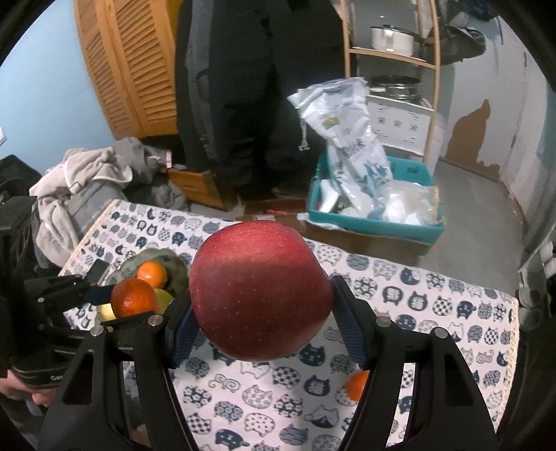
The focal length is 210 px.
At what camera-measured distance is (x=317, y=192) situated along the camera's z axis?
0.55m

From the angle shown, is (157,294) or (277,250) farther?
(157,294)

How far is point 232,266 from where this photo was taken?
0.256 ft

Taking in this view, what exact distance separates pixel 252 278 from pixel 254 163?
0.59 meters

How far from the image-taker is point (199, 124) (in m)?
0.58

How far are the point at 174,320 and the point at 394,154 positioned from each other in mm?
739

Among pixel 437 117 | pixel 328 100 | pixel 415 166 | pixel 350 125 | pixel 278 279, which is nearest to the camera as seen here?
pixel 278 279

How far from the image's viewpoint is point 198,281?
8.1 centimetres

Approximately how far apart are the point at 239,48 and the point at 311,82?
0.20 m

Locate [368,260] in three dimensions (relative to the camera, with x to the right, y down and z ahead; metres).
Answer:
(0.170, 0.061, 0.337)

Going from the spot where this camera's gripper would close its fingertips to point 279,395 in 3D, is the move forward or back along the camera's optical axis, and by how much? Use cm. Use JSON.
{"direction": "forward", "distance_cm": 10.6}

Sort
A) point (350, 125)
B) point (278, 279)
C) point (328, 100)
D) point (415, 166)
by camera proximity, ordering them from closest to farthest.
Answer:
point (278, 279)
point (328, 100)
point (350, 125)
point (415, 166)

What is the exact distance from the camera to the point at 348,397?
22.1 cm

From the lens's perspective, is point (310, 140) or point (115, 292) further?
point (310, 140)

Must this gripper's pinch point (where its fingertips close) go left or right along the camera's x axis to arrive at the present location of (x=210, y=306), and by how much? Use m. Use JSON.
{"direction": "left", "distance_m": 0.024}

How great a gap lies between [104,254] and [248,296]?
61.2 centimetres

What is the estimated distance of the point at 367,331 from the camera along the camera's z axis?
6.8cm

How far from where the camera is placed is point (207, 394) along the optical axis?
229 mm

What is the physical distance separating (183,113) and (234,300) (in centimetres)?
69.1

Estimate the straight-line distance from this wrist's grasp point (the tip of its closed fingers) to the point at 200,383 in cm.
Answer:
24.2

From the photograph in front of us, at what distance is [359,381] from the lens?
21.1 centimetres

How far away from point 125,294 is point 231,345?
0.12 m

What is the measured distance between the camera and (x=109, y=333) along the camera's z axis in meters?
0.06

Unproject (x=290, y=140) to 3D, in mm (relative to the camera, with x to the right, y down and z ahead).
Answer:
(61, -237, 572)

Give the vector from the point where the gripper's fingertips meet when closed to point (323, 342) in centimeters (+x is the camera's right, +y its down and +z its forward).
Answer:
(8.2, 14.5, 15.6)

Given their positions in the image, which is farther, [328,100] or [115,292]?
[328,100]

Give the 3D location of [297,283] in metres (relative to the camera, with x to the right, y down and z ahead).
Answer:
(0.011, 0.022, 0.078)
